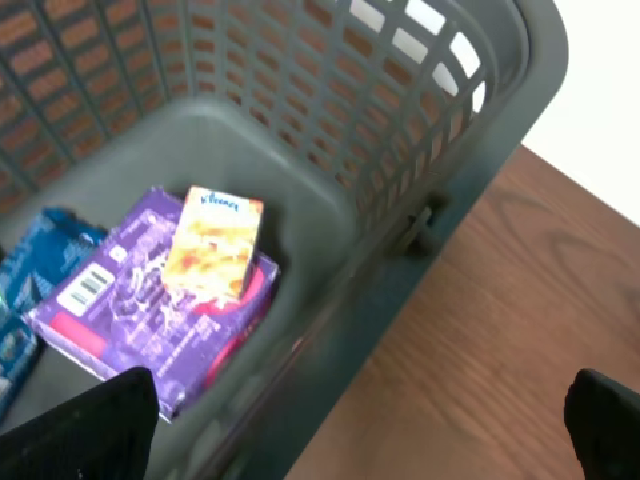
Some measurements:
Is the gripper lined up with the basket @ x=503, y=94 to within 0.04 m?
No
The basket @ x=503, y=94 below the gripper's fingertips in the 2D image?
No
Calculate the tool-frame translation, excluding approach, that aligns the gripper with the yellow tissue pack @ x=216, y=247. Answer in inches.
3.9 left, 2.5 down
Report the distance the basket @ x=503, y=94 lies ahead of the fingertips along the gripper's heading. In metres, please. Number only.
0.140
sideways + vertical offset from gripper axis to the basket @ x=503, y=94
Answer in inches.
2.7 right, 1.8 up
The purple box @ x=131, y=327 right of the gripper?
No
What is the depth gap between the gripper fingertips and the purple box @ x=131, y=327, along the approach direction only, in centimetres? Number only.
16.2
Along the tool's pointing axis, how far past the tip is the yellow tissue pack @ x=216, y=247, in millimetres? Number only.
196
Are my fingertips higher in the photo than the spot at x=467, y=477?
Yes
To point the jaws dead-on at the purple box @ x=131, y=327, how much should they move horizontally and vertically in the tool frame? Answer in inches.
6.0 left, 4.2 down
